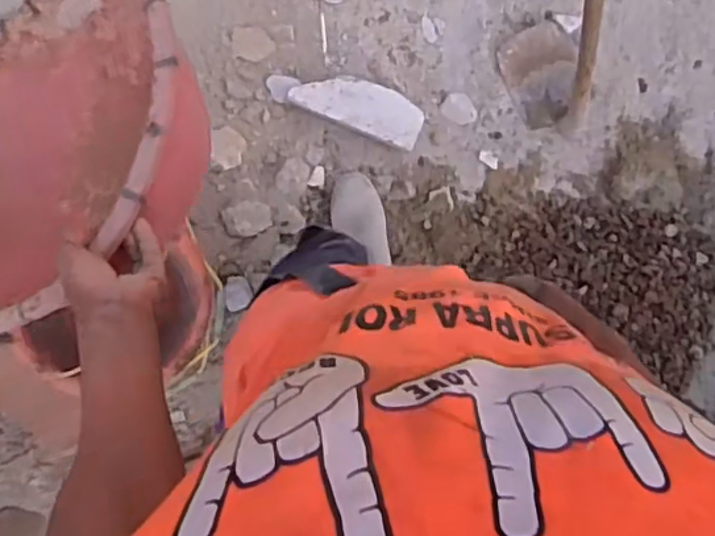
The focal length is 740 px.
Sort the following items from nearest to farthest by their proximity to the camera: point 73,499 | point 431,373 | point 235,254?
point 431,373 < point 73,499 < point 235,254

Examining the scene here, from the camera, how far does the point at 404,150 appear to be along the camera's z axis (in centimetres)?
150.8

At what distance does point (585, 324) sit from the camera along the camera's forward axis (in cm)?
69.4

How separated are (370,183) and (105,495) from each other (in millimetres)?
1003

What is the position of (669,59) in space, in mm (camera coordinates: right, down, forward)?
(656, -439, 1496)

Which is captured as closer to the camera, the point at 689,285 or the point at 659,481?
the point at 659,481

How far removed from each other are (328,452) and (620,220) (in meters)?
1.356

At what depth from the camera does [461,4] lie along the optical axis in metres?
1.488

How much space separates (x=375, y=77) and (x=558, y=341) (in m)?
1.147

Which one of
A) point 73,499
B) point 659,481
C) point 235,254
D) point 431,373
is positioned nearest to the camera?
point 659,481

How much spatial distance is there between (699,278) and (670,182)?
212 mm

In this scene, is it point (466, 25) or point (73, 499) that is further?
point (466, 25)

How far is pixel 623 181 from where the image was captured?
152.2cm

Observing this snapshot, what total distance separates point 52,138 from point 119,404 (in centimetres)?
52.9

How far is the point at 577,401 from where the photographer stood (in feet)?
1.086

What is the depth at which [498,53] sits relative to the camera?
149.8 centimetres

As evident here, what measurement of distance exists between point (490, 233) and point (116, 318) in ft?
3.283

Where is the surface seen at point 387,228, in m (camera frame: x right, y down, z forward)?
(0.061, -0.079, 1.470)

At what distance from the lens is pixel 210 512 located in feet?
0.949

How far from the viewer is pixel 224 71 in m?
1.410

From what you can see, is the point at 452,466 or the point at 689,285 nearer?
the point at 452,466

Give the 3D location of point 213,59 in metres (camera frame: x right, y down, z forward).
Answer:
(-0.265, -0.388, 1.401)

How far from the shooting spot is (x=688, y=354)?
1.379 m
